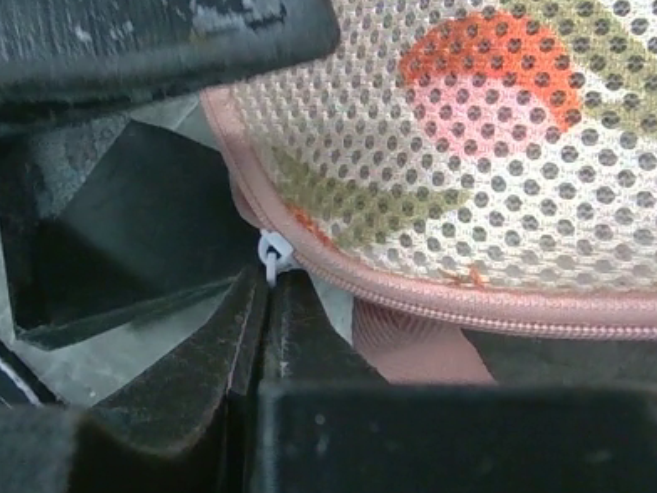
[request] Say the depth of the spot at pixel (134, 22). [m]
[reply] 0.09 m
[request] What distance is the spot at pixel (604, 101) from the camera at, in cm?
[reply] 10 cm
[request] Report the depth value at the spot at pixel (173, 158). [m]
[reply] 0.18 m
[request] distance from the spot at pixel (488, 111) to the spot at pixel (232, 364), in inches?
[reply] 2 in
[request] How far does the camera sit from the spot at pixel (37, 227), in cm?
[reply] 18 cm
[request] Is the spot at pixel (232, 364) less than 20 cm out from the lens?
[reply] Yes
